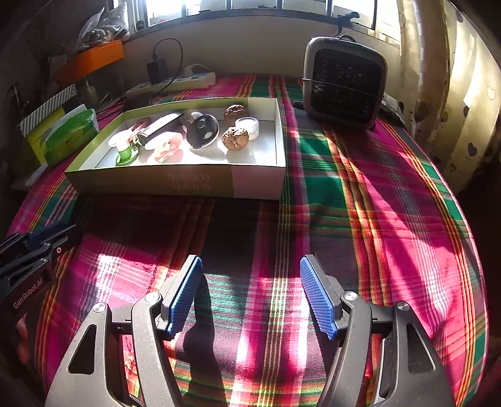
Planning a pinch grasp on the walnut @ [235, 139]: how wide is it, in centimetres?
Around 2.7 centimetres

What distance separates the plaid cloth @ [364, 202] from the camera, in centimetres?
Around 15.6 centimetres

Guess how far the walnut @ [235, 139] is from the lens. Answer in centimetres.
Around 18.1 centimetres

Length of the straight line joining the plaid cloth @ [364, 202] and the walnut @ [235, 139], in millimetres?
Around 138 millimetres

